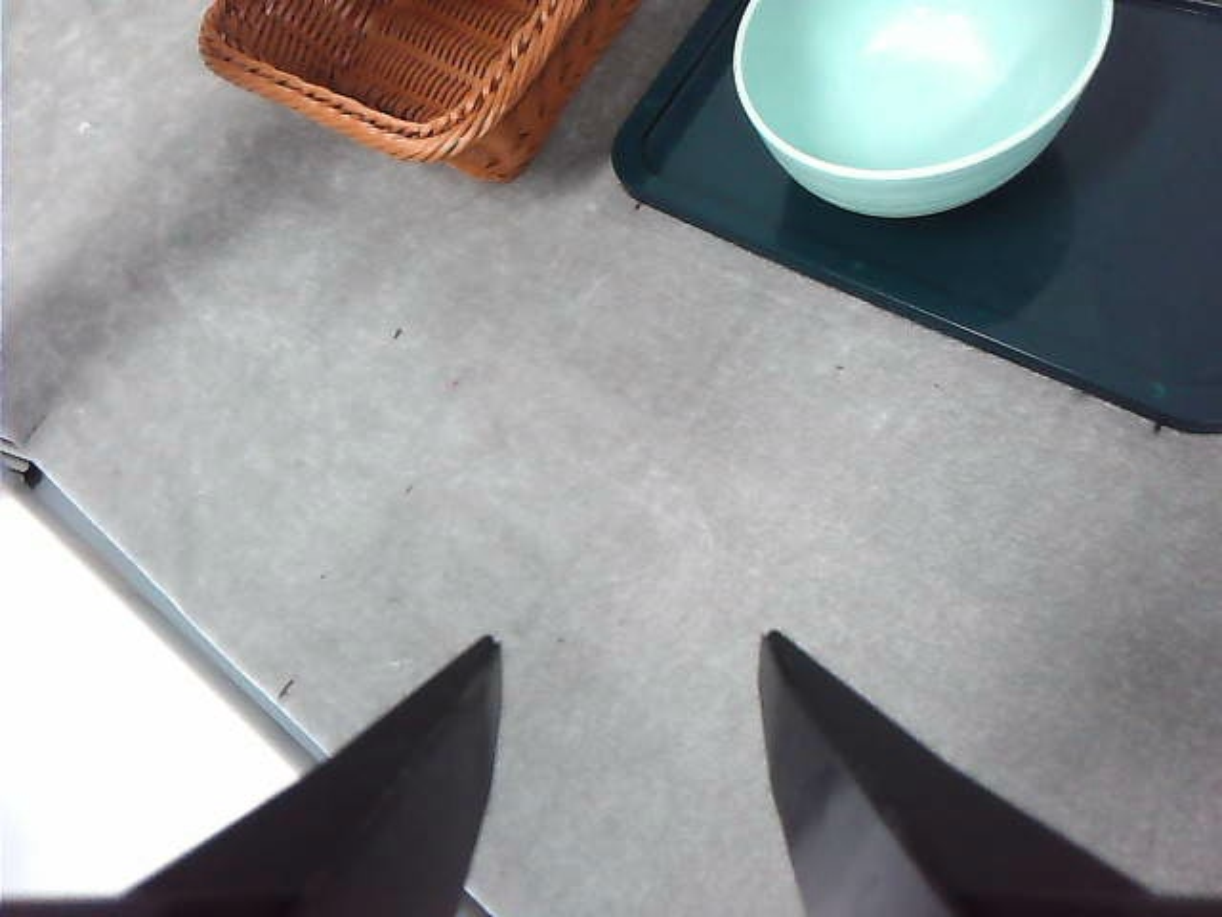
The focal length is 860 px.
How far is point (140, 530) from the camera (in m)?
0.39
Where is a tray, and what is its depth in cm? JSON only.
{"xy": [1083, 272], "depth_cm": 30.0}
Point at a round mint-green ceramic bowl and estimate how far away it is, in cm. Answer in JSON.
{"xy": [902, 106], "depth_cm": 34.0}
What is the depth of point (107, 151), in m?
0.50
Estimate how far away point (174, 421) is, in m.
0.41
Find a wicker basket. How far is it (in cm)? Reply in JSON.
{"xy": [401, 65], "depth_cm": 43.7}
